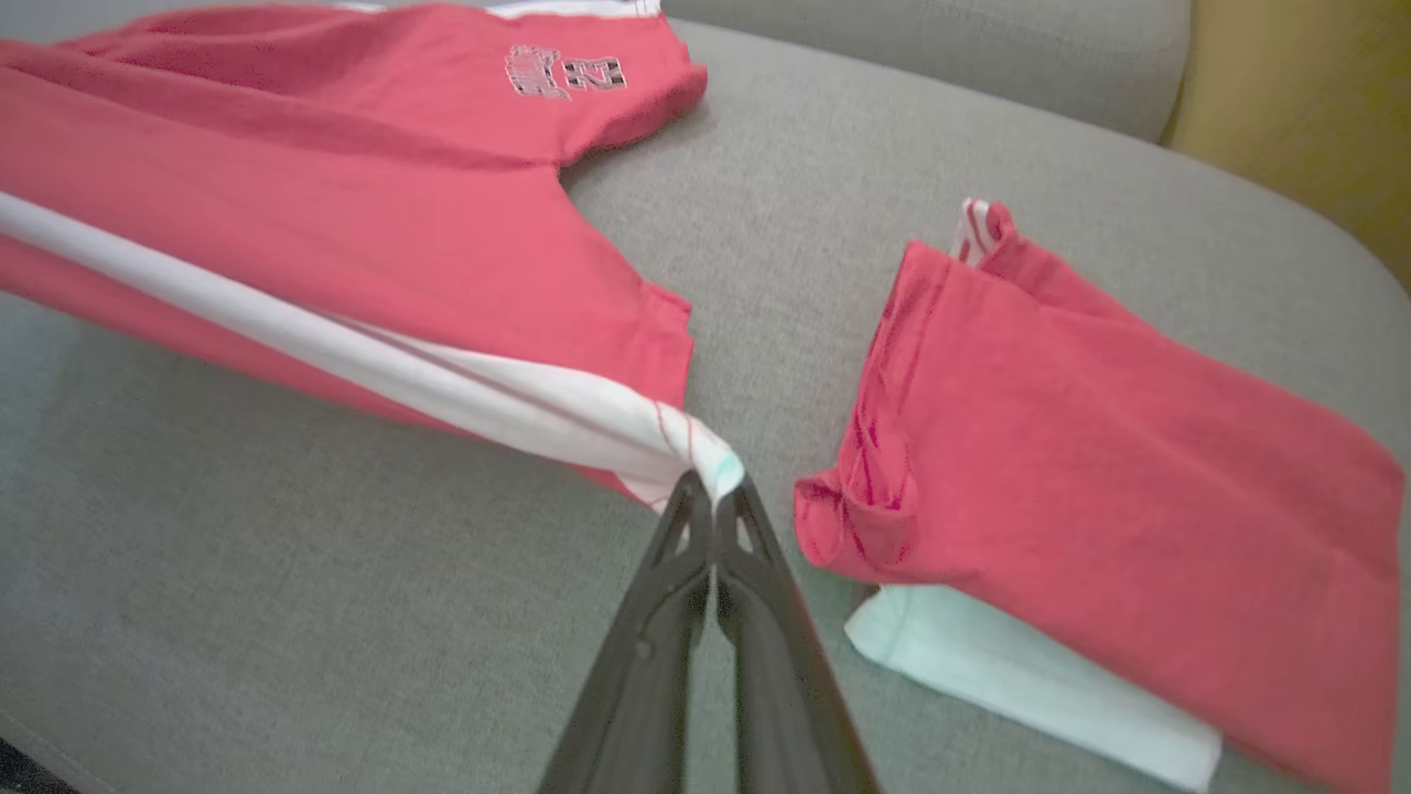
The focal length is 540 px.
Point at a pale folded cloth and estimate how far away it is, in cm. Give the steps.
Position in the image: (1025, 684)
Opposite edges: (862, 602), (1217, 762)
Span in pixels = √((1217 - 862)² + (762 - 602)²) = 389 px
Physical span ≈ 13.7 cm
Depth = focal length × physical span / span in pixels = 540 × 13.7 / 389 = 19.0 cm
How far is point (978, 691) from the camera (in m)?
0.188
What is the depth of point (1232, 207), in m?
0.288
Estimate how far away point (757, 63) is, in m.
0.325
